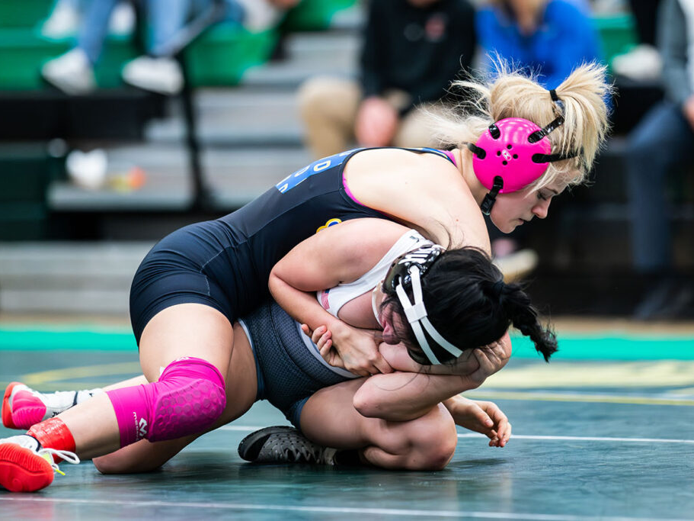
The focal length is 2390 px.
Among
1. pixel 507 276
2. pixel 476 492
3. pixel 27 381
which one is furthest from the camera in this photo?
pixel 507 276

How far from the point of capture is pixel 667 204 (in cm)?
1155

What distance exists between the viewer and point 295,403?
17.7ft

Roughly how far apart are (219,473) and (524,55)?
270 inches

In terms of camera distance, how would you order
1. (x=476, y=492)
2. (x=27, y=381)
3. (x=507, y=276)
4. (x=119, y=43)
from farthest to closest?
(x=119, y=43) → (x=507, y=276) → (x=27, y=381) → (x=476, y=492)

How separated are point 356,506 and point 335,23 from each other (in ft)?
42.1

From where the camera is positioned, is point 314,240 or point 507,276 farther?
point 507,276

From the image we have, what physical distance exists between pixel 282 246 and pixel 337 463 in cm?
49

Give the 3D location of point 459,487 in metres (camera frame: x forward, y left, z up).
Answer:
(4.47, -0.21, -0.42)

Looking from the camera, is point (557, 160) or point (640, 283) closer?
point (557, 160)

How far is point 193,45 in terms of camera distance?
627 inches

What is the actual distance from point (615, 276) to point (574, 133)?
720 centimetres

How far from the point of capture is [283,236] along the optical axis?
5274mm

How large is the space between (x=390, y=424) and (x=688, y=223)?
742 centimetres

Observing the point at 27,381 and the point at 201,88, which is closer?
the point at 27,381

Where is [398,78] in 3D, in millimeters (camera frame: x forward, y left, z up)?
(12070, -261, 919)

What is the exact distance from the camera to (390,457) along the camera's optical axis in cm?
494

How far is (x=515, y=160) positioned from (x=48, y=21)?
12463 millimetres

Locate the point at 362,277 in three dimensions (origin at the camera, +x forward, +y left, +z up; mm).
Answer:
(4973, -32, -35)

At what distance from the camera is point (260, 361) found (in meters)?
5.36

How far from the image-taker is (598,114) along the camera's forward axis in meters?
5.35

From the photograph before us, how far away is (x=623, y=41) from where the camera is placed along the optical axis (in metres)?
14.3

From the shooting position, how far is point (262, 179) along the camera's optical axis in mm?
14251
